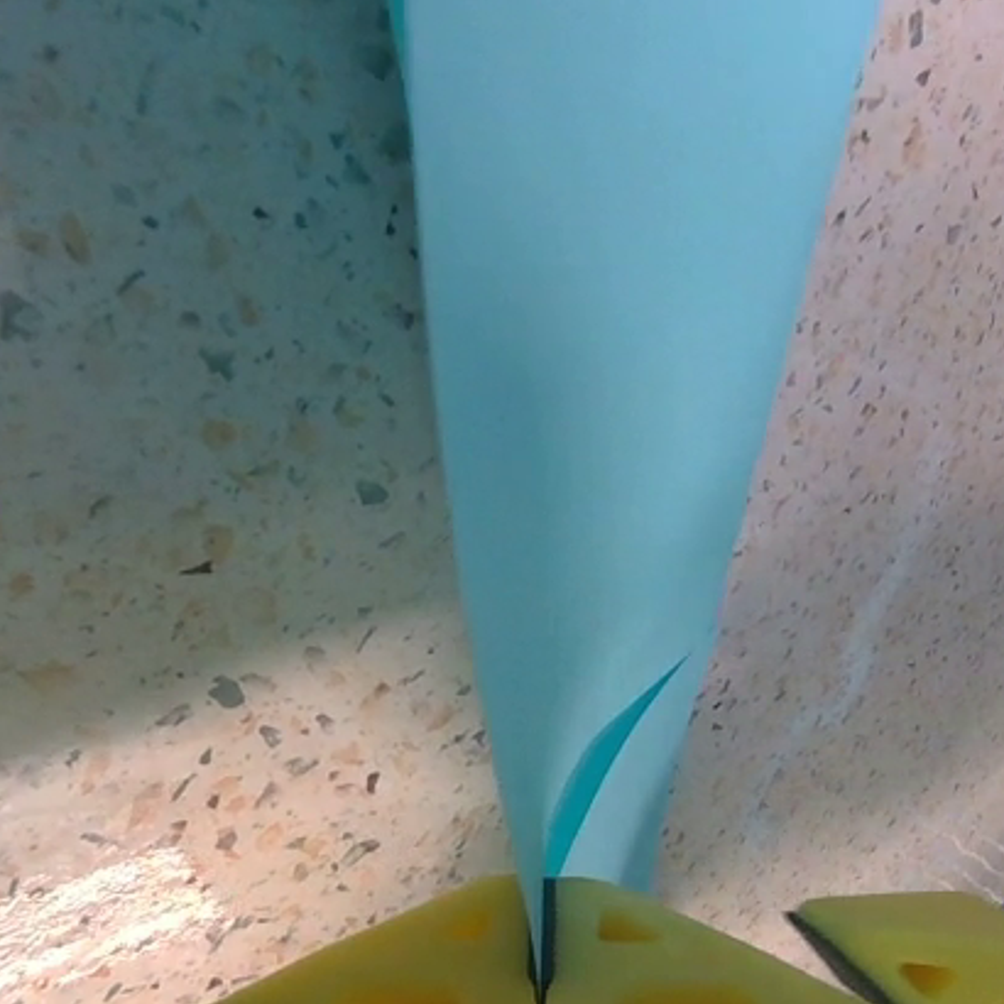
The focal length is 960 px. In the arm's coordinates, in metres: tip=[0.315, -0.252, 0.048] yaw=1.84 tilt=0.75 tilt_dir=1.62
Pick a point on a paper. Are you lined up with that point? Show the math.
Paper: pixel (625, 155)
Spot straight below the gripper: (336, 725)
Error right in the picture ~ 0.044 m
Error up in the picture ~ 0.059 m
Picture right, in the arm's axes = (cos(yaw), sin(yaw)) = (cos(1.84), sin(1.84)) = (-0.266, 0.964)
Picture up, in the arm's axes = (-sin(yaw), cos(yaw)) = (-0.964, -0.266)
Move = error right * picture right + error up * picture up = 0.044 * (-0.266, 0.964) + 0.059 * (-0.964, -0.266) = (-0.069, 0.027) m
New position = tip + move = (0.315, -0.252) + (-0.069, 0.027) = (0.246, -0.225) m
Length of the move = sqrt((-0.069)**2 + 0.027**2) = 0.074 m
Lined up (within 0.02 m)? 0.074 >= 0.02, so no
